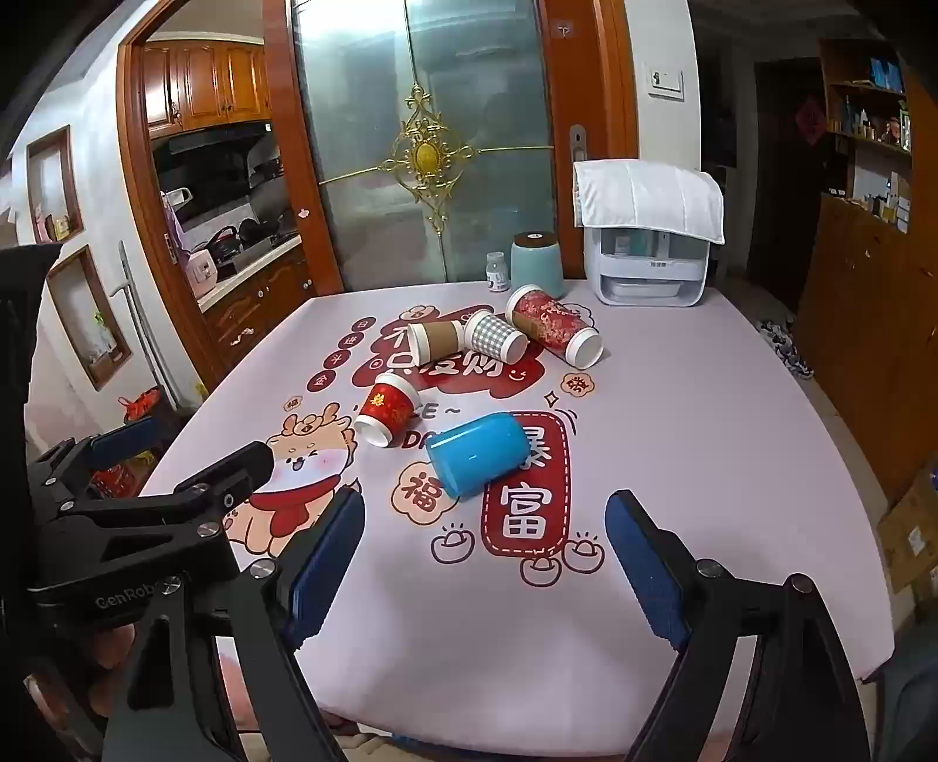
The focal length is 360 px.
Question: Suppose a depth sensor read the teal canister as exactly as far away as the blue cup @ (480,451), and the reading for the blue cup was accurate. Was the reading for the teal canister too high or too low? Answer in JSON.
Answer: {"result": "too low"}

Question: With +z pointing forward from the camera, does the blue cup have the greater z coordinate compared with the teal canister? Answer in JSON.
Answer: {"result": "no"}

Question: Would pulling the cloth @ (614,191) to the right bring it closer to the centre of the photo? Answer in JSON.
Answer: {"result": "no"}

